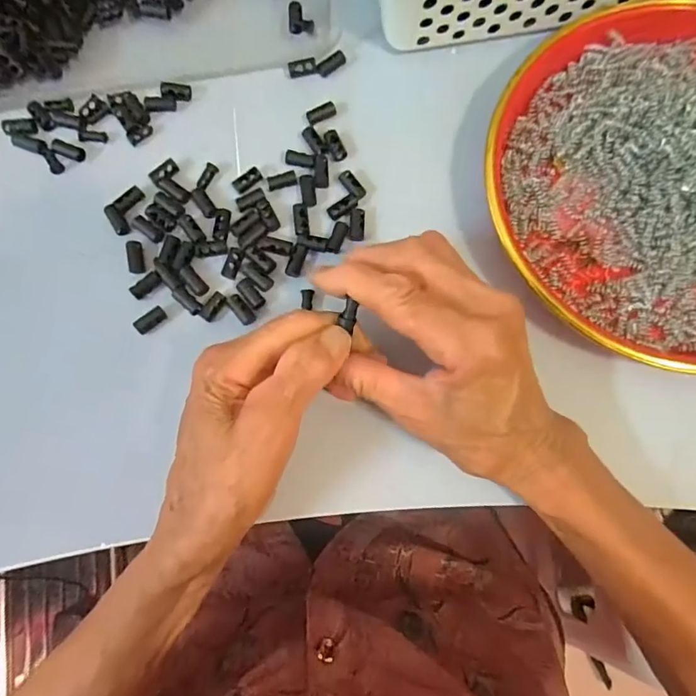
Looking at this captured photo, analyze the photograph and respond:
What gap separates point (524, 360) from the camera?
21.5cm

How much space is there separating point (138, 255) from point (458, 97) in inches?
9.54

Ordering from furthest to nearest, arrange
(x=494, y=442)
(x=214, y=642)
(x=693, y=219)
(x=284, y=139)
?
(x=214, y=642)
(x=284, y=139)
(x=693, y=219)
(x=494, y=442)

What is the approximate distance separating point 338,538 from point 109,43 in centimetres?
39.6

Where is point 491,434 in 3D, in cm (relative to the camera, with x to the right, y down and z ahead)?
(6.2, 3.7, 21.4)

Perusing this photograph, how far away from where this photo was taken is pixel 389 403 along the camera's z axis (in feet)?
0.746

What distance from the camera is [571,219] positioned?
0.961 ft

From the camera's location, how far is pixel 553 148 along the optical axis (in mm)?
298

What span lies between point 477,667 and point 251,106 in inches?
16.19

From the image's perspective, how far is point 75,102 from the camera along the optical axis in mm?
311

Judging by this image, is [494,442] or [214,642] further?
[214,642]

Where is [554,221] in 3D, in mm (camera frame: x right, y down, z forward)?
(122, -75, 293)

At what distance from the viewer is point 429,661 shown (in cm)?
30.2

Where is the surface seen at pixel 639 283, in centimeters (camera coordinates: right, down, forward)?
(16.6, -3.7, 28.2)

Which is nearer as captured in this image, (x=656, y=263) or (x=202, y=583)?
(x=202, y=583)

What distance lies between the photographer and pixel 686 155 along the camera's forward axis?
27.2cm

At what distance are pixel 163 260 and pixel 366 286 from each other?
139 mm

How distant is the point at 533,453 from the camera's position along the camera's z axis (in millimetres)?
221

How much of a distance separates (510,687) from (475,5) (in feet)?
1.447

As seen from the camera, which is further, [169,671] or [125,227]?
[169,671]

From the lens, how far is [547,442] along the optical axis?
0.225m

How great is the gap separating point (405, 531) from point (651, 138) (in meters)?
0.335

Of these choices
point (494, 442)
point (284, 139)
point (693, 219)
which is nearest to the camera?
point (494, 442)
